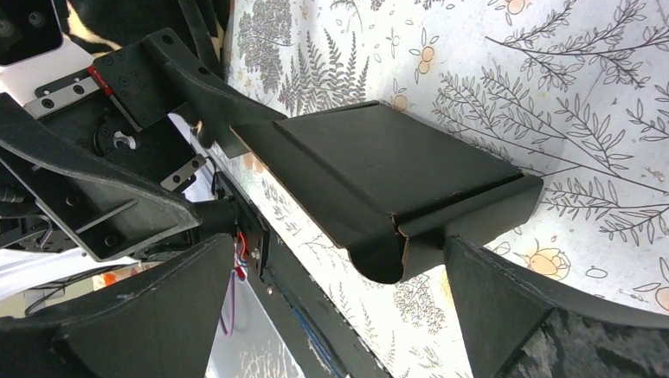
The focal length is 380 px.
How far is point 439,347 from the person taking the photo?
243 millimetres

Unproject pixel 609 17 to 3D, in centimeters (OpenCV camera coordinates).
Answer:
(11.1, -6.9, 14.8)

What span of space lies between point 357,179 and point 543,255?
0.328 feet

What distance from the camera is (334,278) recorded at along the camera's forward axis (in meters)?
0.346

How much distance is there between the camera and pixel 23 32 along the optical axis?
0.218 m

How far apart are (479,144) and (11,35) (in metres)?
0.270

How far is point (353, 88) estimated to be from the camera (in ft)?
0.968

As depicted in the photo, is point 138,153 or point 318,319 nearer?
point 138,153

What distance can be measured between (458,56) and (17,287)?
0.519 metres

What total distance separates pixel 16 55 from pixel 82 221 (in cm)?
10.6

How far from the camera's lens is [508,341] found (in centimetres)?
9.2

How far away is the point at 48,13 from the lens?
0.222 meters

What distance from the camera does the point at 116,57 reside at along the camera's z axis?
0.249 meters

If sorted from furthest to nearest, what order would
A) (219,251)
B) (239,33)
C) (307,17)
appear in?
(239,33) → (307,17) → (219,251)

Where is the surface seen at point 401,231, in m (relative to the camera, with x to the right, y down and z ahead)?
(0.025, 0.016, 0.140)

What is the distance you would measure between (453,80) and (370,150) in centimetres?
6.9

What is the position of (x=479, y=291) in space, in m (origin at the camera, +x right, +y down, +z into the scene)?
(0.044, 0.031, 0.111)

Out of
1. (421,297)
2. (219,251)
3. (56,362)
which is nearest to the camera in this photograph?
(56,362)

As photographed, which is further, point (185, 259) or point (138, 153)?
point (138, 153)

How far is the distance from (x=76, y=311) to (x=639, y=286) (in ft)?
0.623

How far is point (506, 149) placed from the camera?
7.51 inches

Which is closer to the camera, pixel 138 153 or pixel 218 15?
pixel 138 153

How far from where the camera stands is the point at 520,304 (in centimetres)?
8.6
